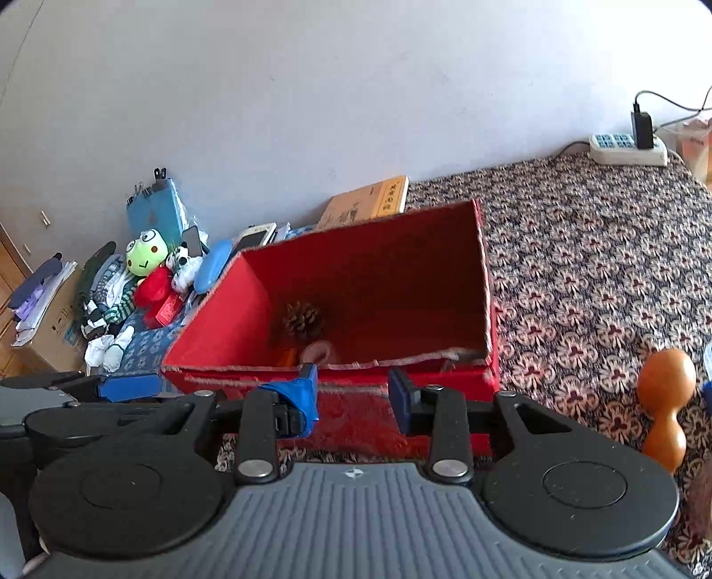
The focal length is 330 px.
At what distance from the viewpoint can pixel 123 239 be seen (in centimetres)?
97.2

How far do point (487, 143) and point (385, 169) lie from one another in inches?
8.72

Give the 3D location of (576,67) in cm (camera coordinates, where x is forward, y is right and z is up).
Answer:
(41.3, 42.0, 42.1)

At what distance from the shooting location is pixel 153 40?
51.6cm

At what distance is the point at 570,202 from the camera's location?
0.418 m

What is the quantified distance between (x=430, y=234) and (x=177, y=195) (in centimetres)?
76.9

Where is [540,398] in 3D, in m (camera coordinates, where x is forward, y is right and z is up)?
(0.244, 0.160, -0.094)

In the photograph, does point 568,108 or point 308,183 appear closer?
point 568,108

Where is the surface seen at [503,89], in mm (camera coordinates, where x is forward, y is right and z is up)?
(494, 279, 377)

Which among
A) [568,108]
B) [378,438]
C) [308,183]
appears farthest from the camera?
[308,183]

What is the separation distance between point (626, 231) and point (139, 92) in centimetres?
106.3

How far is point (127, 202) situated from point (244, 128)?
49.3 centimetres

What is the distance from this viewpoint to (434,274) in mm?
350

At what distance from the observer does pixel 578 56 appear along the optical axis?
1.296 ft

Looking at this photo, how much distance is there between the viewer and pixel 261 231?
0.726 meters

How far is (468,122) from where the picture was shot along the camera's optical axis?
1.829 feet

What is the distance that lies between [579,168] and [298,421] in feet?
2.065

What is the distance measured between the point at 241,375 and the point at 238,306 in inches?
6.81

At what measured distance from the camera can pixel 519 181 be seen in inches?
20.41

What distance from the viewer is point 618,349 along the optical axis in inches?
9.21

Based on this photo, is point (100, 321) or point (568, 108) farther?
point (100, 321)

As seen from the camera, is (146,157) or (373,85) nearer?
(373,85)

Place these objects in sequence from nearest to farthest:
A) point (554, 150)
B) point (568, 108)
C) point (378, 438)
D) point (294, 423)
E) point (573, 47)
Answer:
point (294, 423) → point (378, 438) → point (573, 47) → point (568, 108) → point (554, 150)
